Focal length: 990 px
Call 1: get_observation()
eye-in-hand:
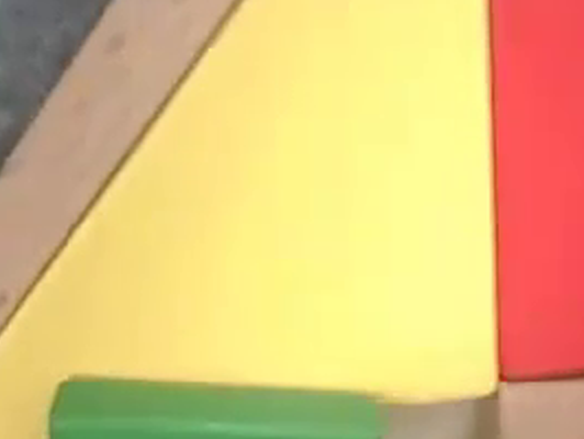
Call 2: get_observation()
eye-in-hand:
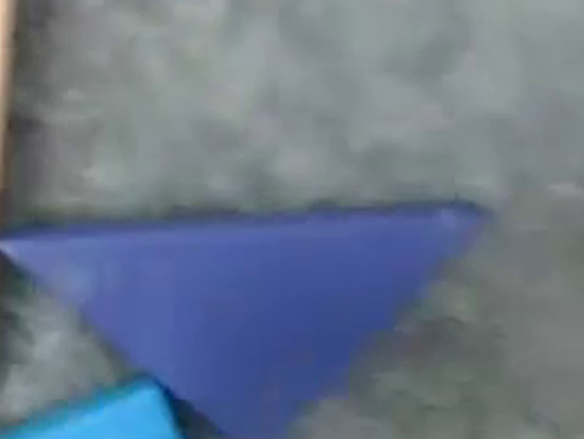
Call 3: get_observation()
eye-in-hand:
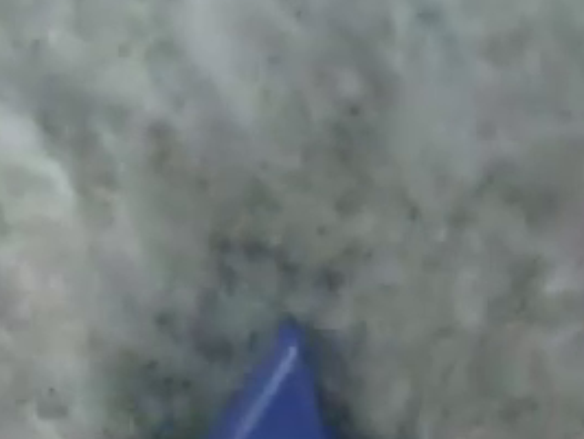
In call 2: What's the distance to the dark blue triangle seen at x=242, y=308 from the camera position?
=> About 0.135 m
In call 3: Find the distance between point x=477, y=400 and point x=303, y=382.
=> About 0.021 m
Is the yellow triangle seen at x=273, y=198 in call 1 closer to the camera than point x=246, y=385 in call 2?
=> Yes
